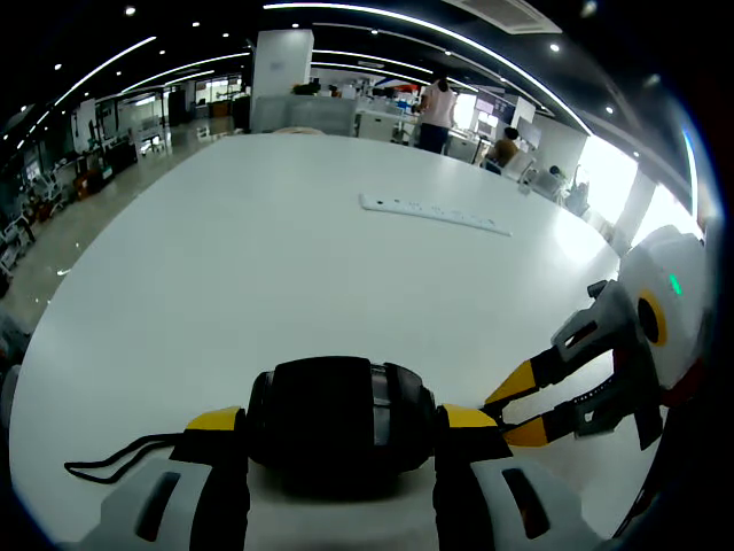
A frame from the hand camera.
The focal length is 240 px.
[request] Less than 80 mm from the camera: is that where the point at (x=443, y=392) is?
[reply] no
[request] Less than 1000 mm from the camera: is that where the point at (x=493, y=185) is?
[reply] yes
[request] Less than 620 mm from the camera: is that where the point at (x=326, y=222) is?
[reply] yes
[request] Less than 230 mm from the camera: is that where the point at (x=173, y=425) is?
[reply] yes
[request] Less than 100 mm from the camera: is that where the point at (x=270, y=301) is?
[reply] no
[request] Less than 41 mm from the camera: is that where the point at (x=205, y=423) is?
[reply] no
